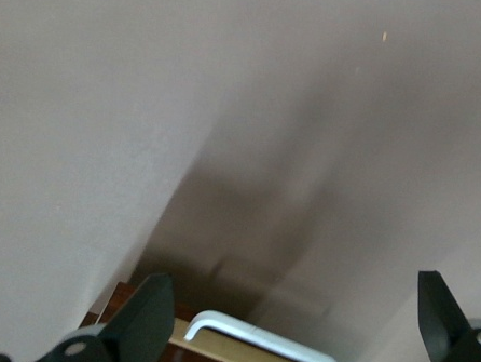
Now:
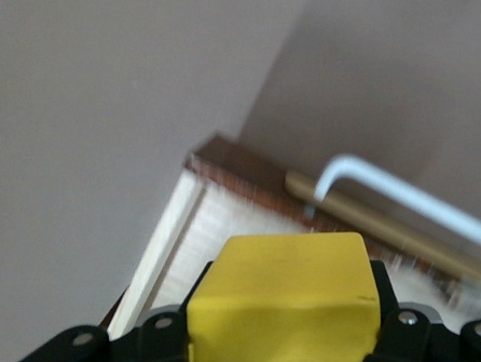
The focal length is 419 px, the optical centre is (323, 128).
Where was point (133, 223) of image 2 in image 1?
[62, 299]
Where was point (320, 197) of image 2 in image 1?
[188, 341]
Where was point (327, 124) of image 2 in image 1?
[216, 236]
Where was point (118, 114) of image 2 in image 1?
[44, 226]
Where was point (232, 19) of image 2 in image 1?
[136, 164]
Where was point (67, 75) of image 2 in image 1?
out of view
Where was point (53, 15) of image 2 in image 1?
out of view
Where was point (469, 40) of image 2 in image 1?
[325, 183]
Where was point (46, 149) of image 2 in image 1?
out of view
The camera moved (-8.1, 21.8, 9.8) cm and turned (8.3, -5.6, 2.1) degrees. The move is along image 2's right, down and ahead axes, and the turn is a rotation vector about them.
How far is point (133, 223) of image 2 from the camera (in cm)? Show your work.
In image 1: (62, 299)
Lens distortion: small
With the camera's turn undone = (62, 299) rotated by (-8.3, 5.6, -2.1) degrees = (107, 372)
Disparity in y = 372 - 223 = 149 px
Pixels from centre = 372 - 128 = 244 px
Depth = (focal length * move down - pixels from centre * move ahead) / disparity = (419 * 21.8 - 244 * 9.8) / 149 = (9134.2 - 2391.2) / 149 = 6743 / 149 = 45.3 cm
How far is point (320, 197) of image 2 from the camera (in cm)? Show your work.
In image 1: (188, 341)
Lens distortion: small
With the camera's turn undone = (188, 341) rotated by (-8.3, 5.6, -2.1) degrees = (231, 421)
Disparity in y = 421 - 197 = 224 px
Pixels from centre = 421 - 128 = 293 px
Depth = (focal length * move down - pixels from centre * move ahead) / disparity = (419 * 21.8 - 293 * 9.8) / 224 = (9134.2 - 2871.4) / 224 = 6262.8 / 224 = 28.0 cm
